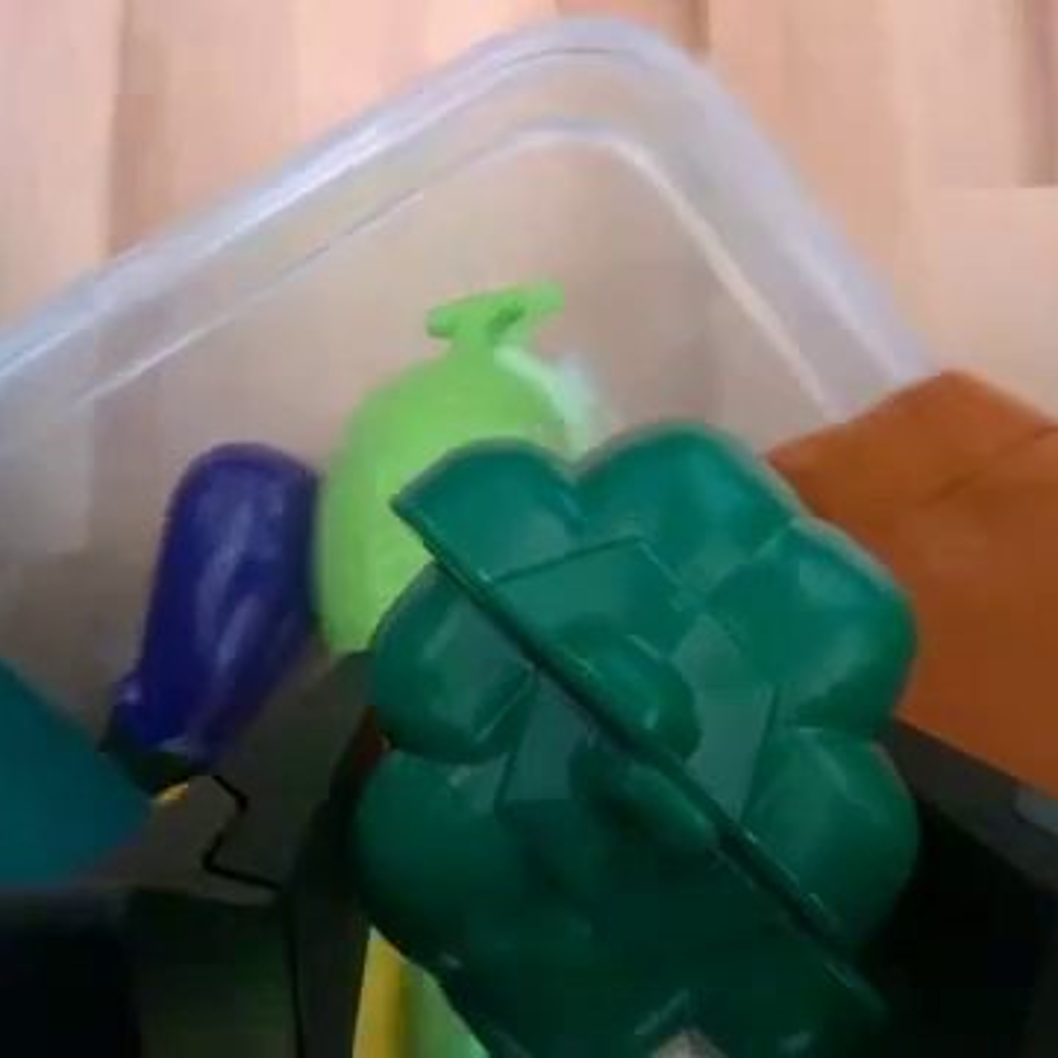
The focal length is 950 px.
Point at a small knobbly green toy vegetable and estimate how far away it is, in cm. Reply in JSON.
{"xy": [636, 812], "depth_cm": 6.4}
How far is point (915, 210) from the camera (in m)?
0.215
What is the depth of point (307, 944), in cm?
7.1
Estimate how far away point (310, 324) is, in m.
0.215
